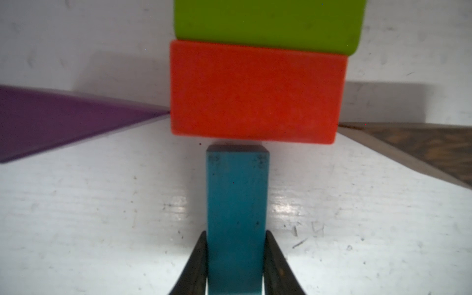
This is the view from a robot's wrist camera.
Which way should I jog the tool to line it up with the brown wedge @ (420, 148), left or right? Right
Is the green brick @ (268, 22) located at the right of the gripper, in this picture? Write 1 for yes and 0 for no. 1
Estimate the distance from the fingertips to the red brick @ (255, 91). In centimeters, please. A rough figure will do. 8 cm
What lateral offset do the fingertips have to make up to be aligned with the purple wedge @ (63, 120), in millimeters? Left by 57 mm
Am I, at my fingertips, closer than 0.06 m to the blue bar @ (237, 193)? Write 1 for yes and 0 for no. 1
